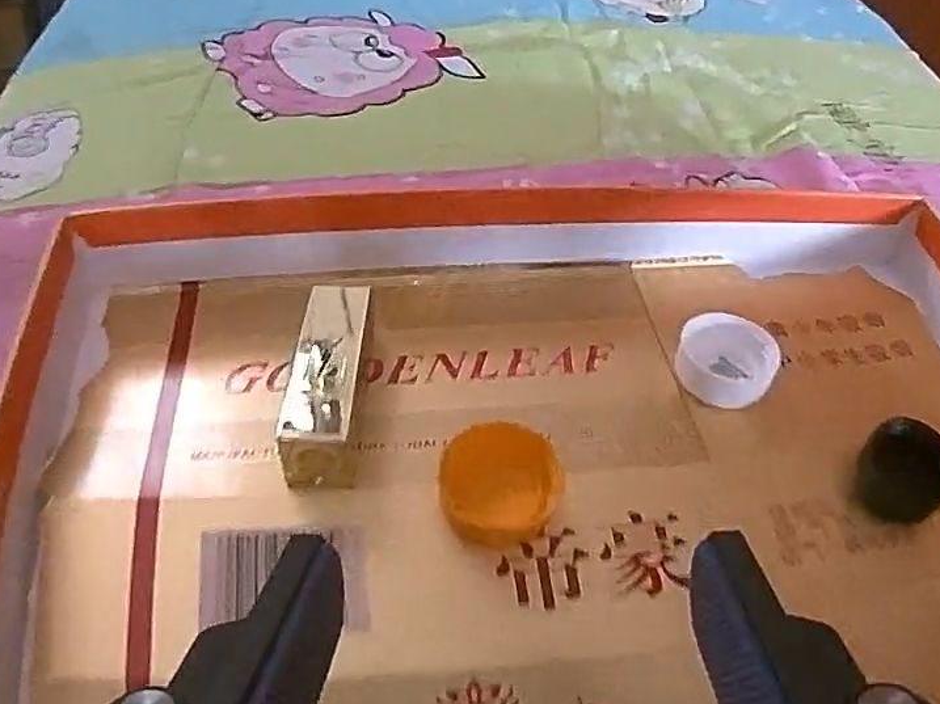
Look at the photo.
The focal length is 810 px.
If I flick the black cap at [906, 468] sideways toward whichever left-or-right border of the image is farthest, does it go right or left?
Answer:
Left.
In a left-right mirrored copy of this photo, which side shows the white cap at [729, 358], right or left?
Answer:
Left.
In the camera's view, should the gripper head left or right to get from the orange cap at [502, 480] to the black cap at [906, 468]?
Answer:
Right.
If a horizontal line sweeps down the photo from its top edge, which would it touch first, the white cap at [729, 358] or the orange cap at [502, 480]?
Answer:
The white cap.
